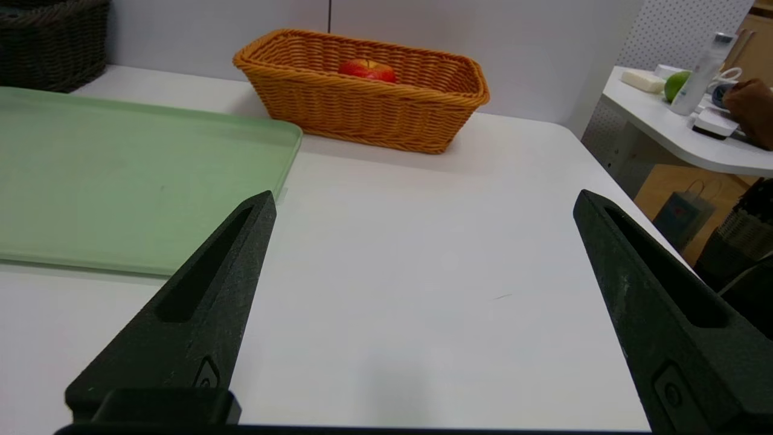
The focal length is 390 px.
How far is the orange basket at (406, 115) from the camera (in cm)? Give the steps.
Physical size ≈ 25.5 cm
Opposite edges: (243, 72), (475, 109)
Size in pixels = √((475 − 243)² + (109 − 72)²) = 235 px
Distance from the camera = focal length × physical size ÷ size in pixels = 390 × 25.5 ÷ 235 = 42.3 cm
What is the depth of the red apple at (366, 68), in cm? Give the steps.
Physical size ≈ 6.7 cm
Opposite edges: (342, 64), (394, 74)
Size in pixels = √((394 − 342)² + (74 − 64)²) = 53 px
Distance from the camera = focal length × physical size ÷ size in pixels = 390 × 6.7 ÷ 53 = 49.3 cm
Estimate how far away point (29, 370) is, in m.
0.215
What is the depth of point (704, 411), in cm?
6.6
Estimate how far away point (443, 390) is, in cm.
23.7
